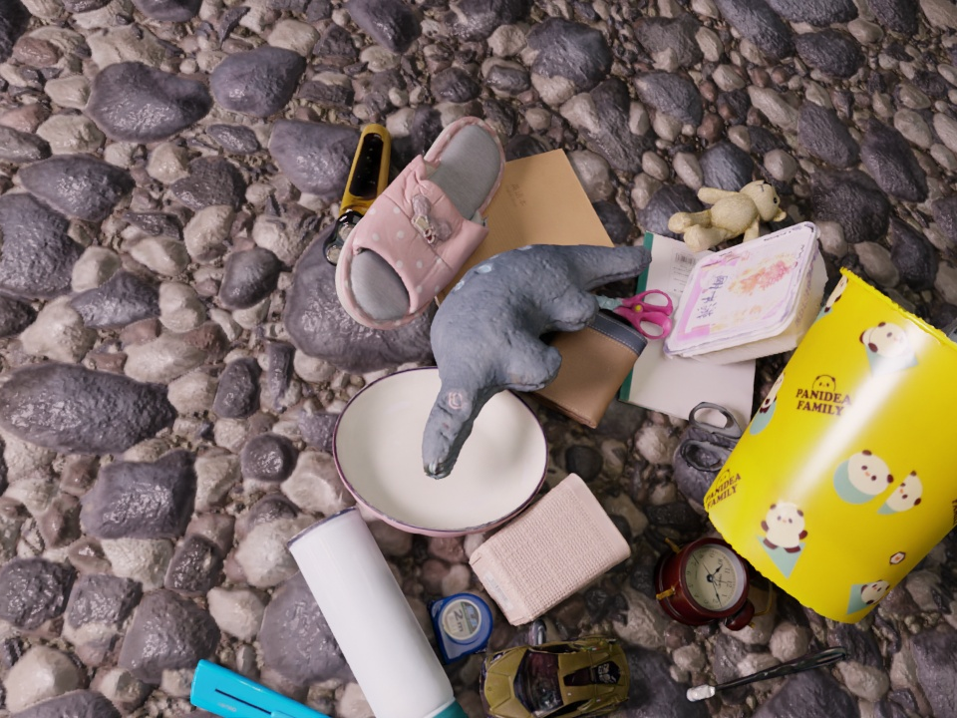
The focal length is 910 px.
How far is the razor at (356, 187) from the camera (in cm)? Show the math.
Opposite edges: (379, 124), (333, 264)
Actual span across the line of sight: about 14.7 cm
Apparent span = sqrt((379 - 333)^2 + (264 - 124)^2) = 147 px
Depth = focal length * actual span / apparent span = 910 * 14.7 / 147 = 91.0 cm
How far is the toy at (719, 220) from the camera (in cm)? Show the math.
Opposite edges: (667, 226), (779, 200)
Actual span across the line of sight: about 13.1 cm
Apparent span = sqrt((779 - 667)^2 + (226 - 200)^2) = 115 px
Depth = focal length * actual span / apparent span = 910 * 13.1 / 115 = 103.7 cm
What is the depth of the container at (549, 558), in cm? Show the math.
Opposite edges: (488, 594), (605, 511)
Actual span across the line of sight: about 13.0 cm
Apparent span = sqrt((605 - 488)^2 + (594 - 511)^2) = 143 px
Depth = focal length * actual span / apparent span = 910 * 13.0 / 143 = 82.7 cm
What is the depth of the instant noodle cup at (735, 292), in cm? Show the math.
Opposite edges: (682, 291), (823, 291)
Actual span across the line of sight: about 14.5 cm
Apparent span = 823 - 682 = 141 px
Depth = focal length * actual span / apparent span = 910 * 14.5 / 141 = 93.6 cm
